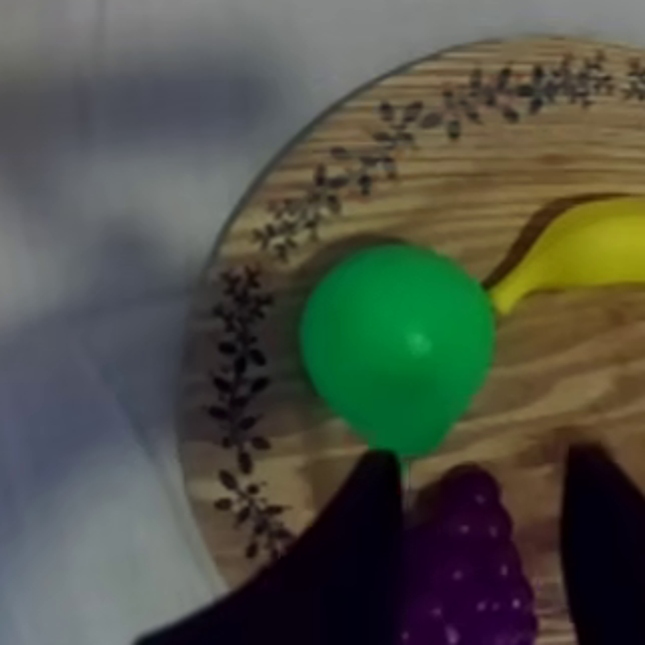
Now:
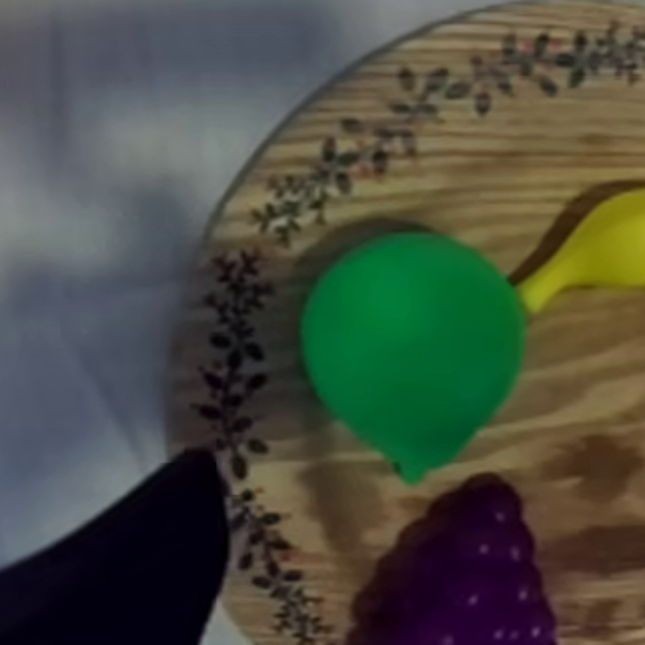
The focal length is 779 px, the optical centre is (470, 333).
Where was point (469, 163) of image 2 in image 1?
[443, 184]
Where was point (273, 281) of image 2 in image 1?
[273, 293]
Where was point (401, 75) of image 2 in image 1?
[382, 108]
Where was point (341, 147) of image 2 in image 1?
[331, 173]
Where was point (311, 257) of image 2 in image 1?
[306, 271]
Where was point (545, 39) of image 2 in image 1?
[507, 72]
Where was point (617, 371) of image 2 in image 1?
[583, 367]
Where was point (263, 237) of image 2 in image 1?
[264, 254]
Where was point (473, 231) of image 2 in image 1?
[448, 244]
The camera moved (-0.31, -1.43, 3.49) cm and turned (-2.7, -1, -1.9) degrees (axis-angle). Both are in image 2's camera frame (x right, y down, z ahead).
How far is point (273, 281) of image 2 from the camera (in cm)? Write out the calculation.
Match in image 1: (273, 293)
Lens distortion: small
Corrected for the turn = (273, 293) rotated by (2.7, 1, 1.9) degrees = (289, 250)
Disparity in y = 250 − 281 = -31 px
Pixels from centre = 250 − 333 = -83 px
Depth = (focal length × move down − pixels from centre × move ahead) ÷ disparity = (779 × (-1.43) − (-83) × 3.49) ÷ (-31) = (-1113.97 − (-289.67)) ÷ (-31) = -824.3 ÷ (-31) = 26.6 cm
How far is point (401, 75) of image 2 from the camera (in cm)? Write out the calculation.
Match in image 1: (382, 108)
Lens distortion: too large to triangulate
Depth by eye ≈ 25.2 cm
